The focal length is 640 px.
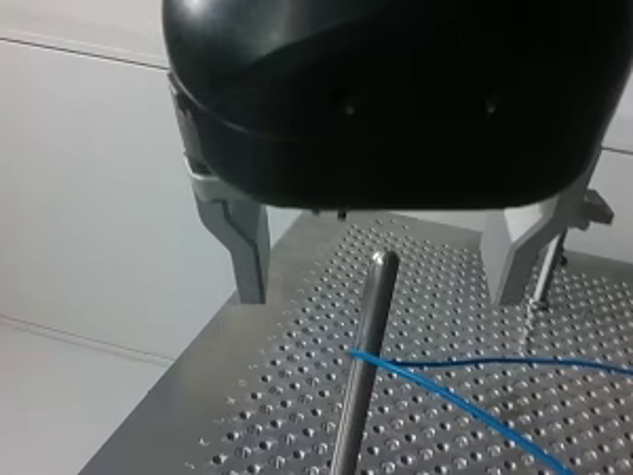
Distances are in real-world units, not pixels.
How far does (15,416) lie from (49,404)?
0.227 ft

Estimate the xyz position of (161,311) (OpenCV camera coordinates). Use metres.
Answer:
(-0.354, 0.169, 1.470)

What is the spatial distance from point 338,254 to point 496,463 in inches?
11.17

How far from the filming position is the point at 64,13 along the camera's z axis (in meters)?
1.518

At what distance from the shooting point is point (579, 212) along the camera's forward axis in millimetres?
495

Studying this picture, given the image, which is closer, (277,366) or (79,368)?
(277,366)

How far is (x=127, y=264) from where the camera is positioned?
1.441 metres

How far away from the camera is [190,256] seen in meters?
1.391

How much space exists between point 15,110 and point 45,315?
1.619ft

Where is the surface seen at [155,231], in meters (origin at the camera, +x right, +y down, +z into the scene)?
(-0.346, -0.013, 1.387)

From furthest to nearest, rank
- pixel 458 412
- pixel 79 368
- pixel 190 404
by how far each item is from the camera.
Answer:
pixel 79 368, pixel 458 412, pixel 190 404

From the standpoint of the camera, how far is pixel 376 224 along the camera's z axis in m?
0.701

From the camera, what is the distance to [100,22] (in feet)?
4.925

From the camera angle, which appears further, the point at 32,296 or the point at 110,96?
the point at 32,296

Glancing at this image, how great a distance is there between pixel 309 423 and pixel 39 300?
132.9 centimetres

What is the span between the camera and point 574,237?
44.94 inches

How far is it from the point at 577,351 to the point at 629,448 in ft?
0.367

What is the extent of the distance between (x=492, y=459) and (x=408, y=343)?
0.125 metres

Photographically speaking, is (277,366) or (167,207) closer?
(277,366)

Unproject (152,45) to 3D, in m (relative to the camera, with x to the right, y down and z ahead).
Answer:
(-0.336, -0.394, 1.345)

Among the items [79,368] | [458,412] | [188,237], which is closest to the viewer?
[458,412]

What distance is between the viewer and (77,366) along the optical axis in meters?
1.493

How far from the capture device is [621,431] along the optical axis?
0.418m
